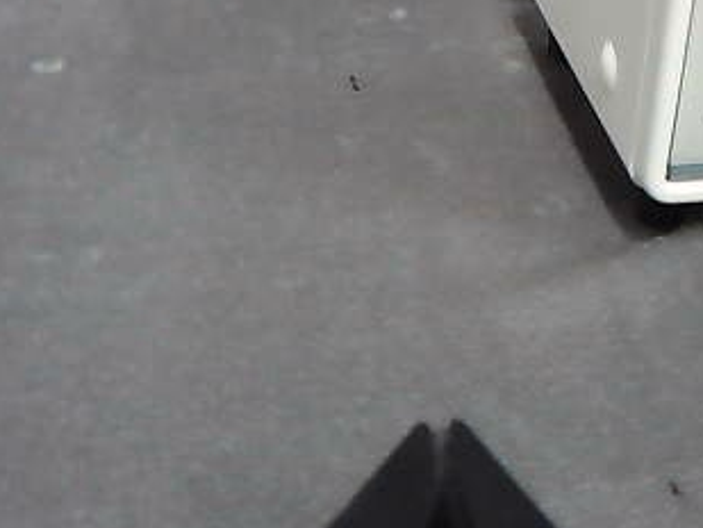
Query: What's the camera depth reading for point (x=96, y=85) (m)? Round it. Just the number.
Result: 0.49
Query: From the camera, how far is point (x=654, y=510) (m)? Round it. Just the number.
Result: 0.27
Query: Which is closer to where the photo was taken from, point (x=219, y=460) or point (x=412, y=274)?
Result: point (x=219, y=460)
